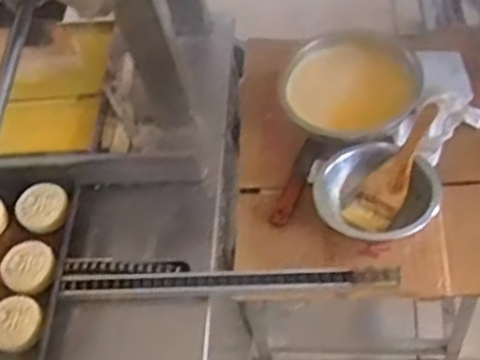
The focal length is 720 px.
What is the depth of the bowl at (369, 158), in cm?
110.5
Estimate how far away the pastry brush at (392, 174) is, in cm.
110.9
